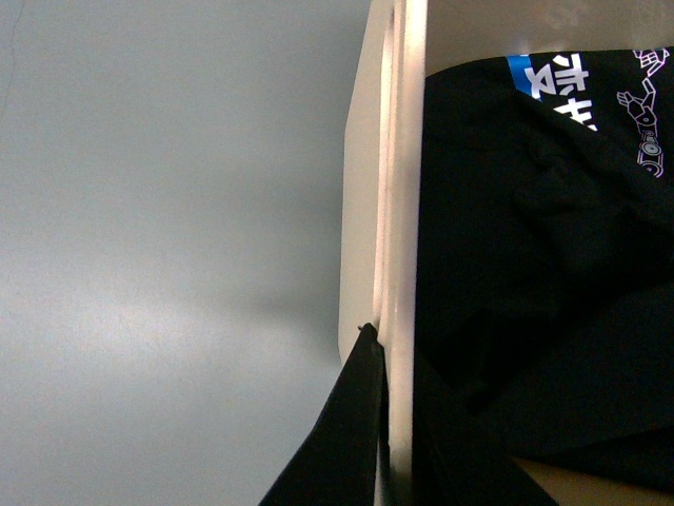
**Question:** How far is the hamper wall at [395, 211] from where the picture was taken?
(A) 284 mm (B) 72 mm (C) 566 mm (D) 143 mm
**Answer:** (B) 72 mm

**Question:** Can you measure the spot at pixel [41, 388] to the hamper wall at [395, 211]?
(A) 204 mm (B) 440 mm (C) 645 mm (D) 300 mm
**Answer:** (D) 300 mm

**Question:** Is the spot at pixel [41, 388] less than 600 mm out from the lens?
(A) No (B) Yes
**Answer:** (B) Yes

**Question:** Depth to the spot at pixel [610, 137], please.
(A) 251 mm (B) 510 mm (C) 1036 mm
**Answer:** (A) 251 mm

**Question:** Is the spot at pixel [243, 180] in front of the spot at pixel [411, 442], as seen from the camera?
(A) No (B) Yes
**Answer:** (A) No

**Question:** Which one is deeper in the image, the spot at pixel [371, 448] or the spot at pixel [489, 309]?
(A) the spot at pixel [489, 309] (B) the spot at pixel [371, 448]
**Answer:** (A) the spot at pixel [489, 309]

